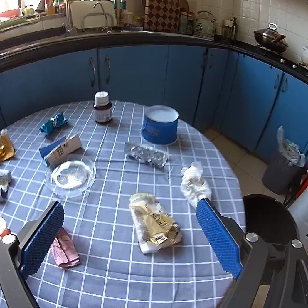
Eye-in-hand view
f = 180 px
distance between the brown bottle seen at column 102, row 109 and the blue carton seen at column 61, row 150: 14 cm
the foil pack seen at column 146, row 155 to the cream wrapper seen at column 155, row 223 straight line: 13 cm
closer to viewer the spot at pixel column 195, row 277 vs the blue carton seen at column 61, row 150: the spot at pixel column 195, row 277
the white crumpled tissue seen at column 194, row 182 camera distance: 28 cm
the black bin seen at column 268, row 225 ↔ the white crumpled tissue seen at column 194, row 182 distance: 32 cm
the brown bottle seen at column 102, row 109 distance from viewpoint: 39 cm
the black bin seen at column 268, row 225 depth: 40 cm
